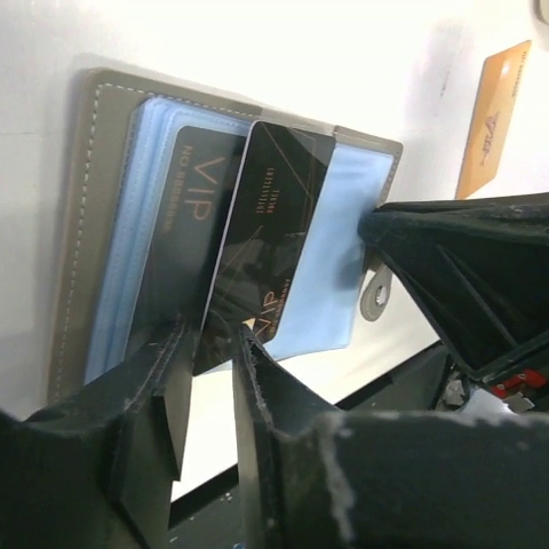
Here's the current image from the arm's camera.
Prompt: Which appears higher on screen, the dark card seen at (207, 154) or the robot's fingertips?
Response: The dark card seen at (207, 154).

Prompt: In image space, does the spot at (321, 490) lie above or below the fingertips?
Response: Below.

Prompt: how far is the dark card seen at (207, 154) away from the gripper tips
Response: 5.6 centimeters.

